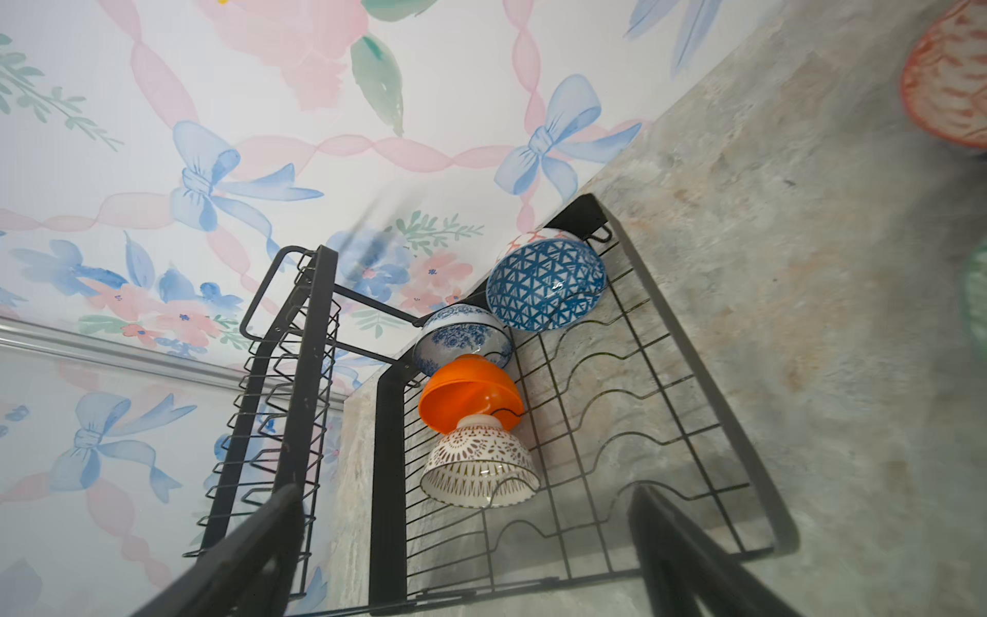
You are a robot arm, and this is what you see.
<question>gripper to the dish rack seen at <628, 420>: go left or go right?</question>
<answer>right</answer>
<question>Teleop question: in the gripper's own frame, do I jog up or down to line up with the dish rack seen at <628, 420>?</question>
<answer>down</answer>
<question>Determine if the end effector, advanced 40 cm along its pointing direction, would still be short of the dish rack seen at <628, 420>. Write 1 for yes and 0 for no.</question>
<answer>0</answer>
